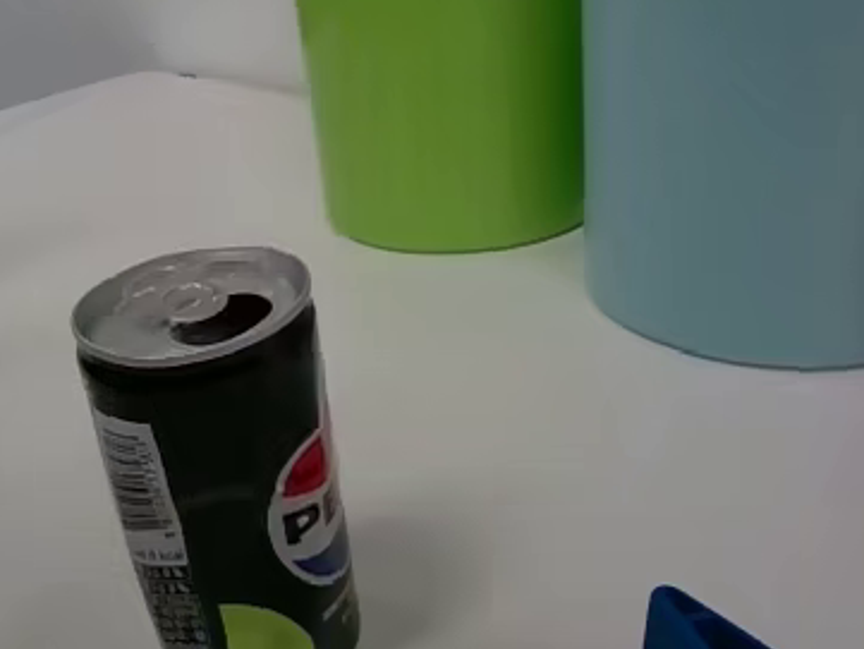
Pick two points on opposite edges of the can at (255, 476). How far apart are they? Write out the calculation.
True span ≈ 4.8 cm
Edge pixels: (116, 498), (334, 465)
Span in the image = √((334 - 116)² + (498 - 465)²) = 220 px
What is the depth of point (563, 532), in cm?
27.0
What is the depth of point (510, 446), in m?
0.310
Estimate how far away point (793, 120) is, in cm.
28.3
